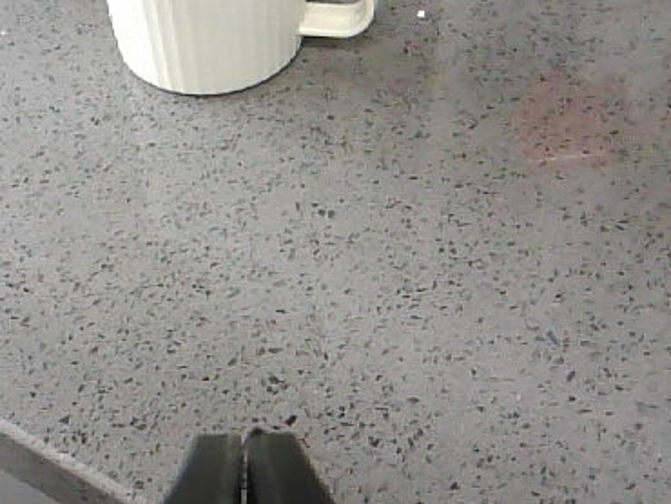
> Out of the spot at (632,338) and the spot at (51,138), which is closer in?
spot at (632,338)
> In terms of depth, which comes first from the camera: the spot at (327,407) or the spot at (9,182)?
spot at (327,407)
> Give me the range from the camera to the spot at (238,309). I need it in meters. No need to be exact.
0.28
> What distance is the spot at (443,459) from the camera at in meters? No need to be exact.
0.25
> The spot at (443,459) is how far from the spot at (561,452) in meters? No need to be exact.
0.03
